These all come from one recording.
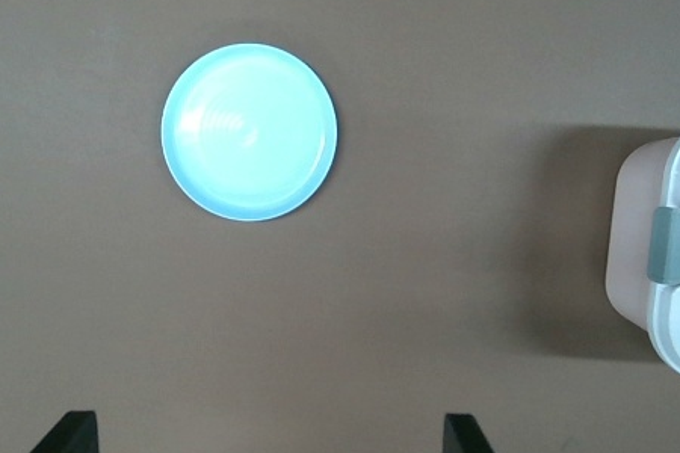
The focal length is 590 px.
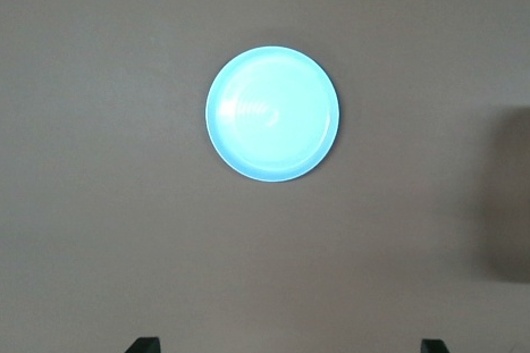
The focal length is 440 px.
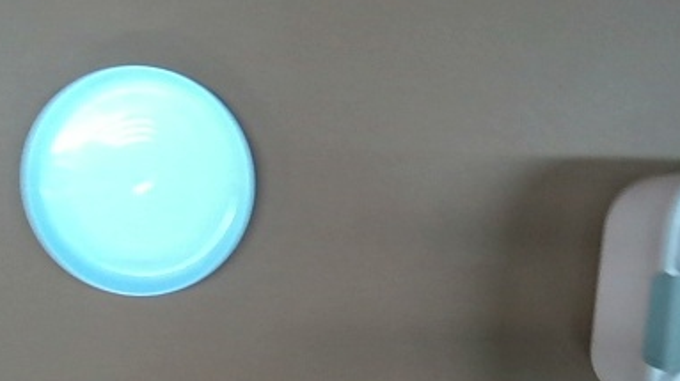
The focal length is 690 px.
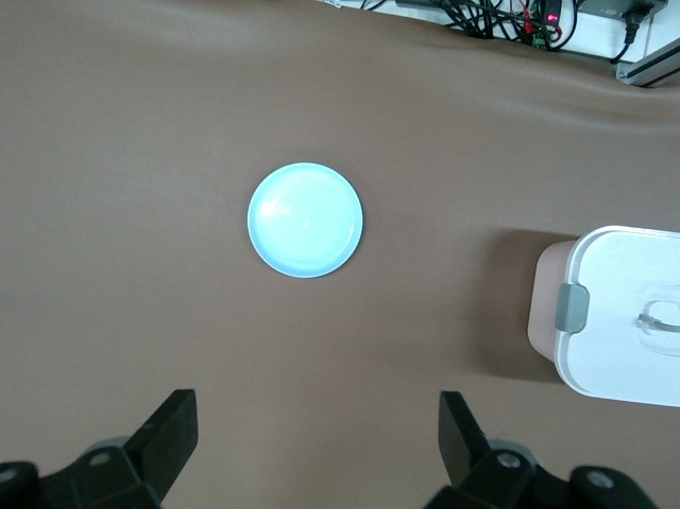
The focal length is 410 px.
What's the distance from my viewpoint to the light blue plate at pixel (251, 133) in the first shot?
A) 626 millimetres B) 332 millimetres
A) 626 millimetres
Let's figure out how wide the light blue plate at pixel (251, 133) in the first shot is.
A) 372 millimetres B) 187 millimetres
B) 187 millimetres
